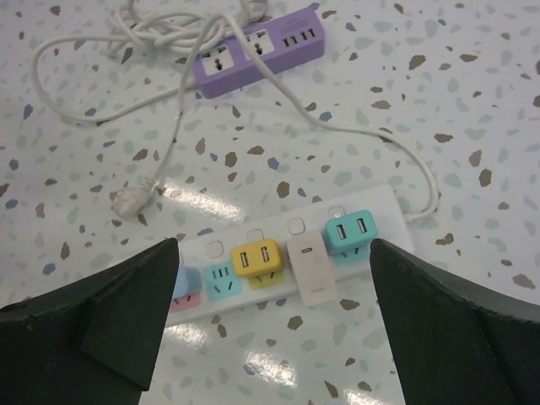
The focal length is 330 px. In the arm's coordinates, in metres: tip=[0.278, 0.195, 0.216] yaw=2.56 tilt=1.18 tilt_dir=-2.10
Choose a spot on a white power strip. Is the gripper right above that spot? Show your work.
White power strip: at (199, 252)
Where the gripper would land: (292, 273)
Offset right in the picture ≈ -0.096 m
Offset up in the picture ≈ 0.027 m
Picture right, in the arm's axes = (cos(yaw), sin(yaw)) = (cos(2.56), sin(2.56)) = (-0.836, 0.549)
Picture up, in the arm's axes = (-sin(yaw), cos(yaw)) = (-0.549, -0.836)
Move = offset right × picture right + offset up × picture up = -0.096 × (-0.836, 0.549) + 0.027 × (-0.549, -0.836) = (0.065, -0.075) m
Target = tip + move = (0.278, 0.195) + (0.065, -0.075) = (0.343, 0.120) m
Distance to move = √(0.065² + (-0.075)²) = 0.099 m
Lined up (within 0.02 m)? 0.099 ≥ 0.02, so no
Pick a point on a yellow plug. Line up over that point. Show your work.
Yellow plug: at (257, 257)
Where the gripper would land: (292, 273)
Offset right in the picture ≈ -0.030 m
Offset up in the picture ≈ 0.014 m
Picture right, in the arm's axes = (cos(yaw), sin(yaw)) = (cos(2.56), sin(2.56)) = (-0.836, 0.549)
Picture up, in the arm's axes = (-sin(yaw), cos(yaw)) = (-0.549, -0.836)
Move = offset right × picture right + offset up × picture up = -0.030 × (-0.836, 0.549) + 0.014 × (-0.549, -0.836) = (0.017, -0.028) m
Target = tip + move = (0.278, 0.195) + (0.017, -0.028) = (0.295, 0.167) m
Distance to move = √(0.017² + (-0.028)²) = 0.033 m
Lined up before moving (within 0.02 m)? 0.033 ≥ 0.02, so no
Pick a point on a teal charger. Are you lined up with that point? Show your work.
Teal charger: at (351, 231)
Where the gripper would land: (292, 273)
Offset right in the picture ≈ 0.048 m
Offset up in the picture ≈ 0.034 m
Picture right, in the arm's axes = (cos(yaw), sin(yaw)) = (cos(2.56), sin(2.56)) = (-0.836, 0.549)
Picture up, in the arm's axes = (-sin(yaw), cos(yaw)) = (-0.549, -0.836)
Move = offset right × picture right + offset up × picture up = 0.048 × (-0.836, 0.549) + 0.034 × (-0.549, -0.836) = (-0.059, -0.002) m
Target = tip + move = (0.278, 0.195) + (-0.059, -0.002) = (0.219, 0.193) m
Distance to move = √((-0.059)² + (-0.002)²) = 0.059 m
Lined up (within 0.02 m)? 0.059 ≥ 0.02, so no
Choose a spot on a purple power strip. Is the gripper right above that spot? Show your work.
Purple power strip: at (295, 34)
Where the gripper would land: (292, 273)
Offset right in the picture ≈ 0.005 m
Offset up in the picture ≈ 0.273 m
Picture right, in the arm's axes = (cos(yaw), sin(yaw)) = (cos(2.56), sin(2.56)) = (-0.836, 0.549)
Picture up, in the arm's axes = (-sin(yaw), cos(yaw)) = (-0.549, -0.836)
Move = offset right × picture right + offset up × picture up = 0.005 × (-0.836, 0.549) + 0.273 × (-0.549, -0.836) = (-0.154, -0.225) m
Target = tip + move = (0.278, 0.195) + (-0.154, -0.225) = (0.124, -0.030) m
Distance to move = √((-0.154)² + (-0.225)²) = 0.273 m
Lined up (within 0.02 m)? 0.273 ≥ 0.02, so no
